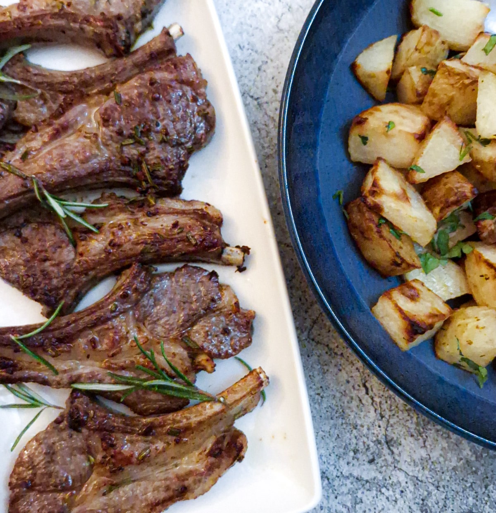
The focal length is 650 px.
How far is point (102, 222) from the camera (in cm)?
29.1
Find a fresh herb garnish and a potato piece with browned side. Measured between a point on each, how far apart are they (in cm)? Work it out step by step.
Fresh herb garnish: at (473, 366), depth: about 29.2 cm
Potato piece with browned side: at (398, 202), depth: about 27.8 cm
Offset across the image: about 8.2 cm
Depth offset = 29.2 - 27.8 = 1.4 cm
Total distance = sqrt(offset across the image^2 + depth offset^2) = sqrt(8.2^2 + 1.4^2) = 8.3 cm
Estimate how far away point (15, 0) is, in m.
0.289
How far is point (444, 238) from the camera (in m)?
0.293
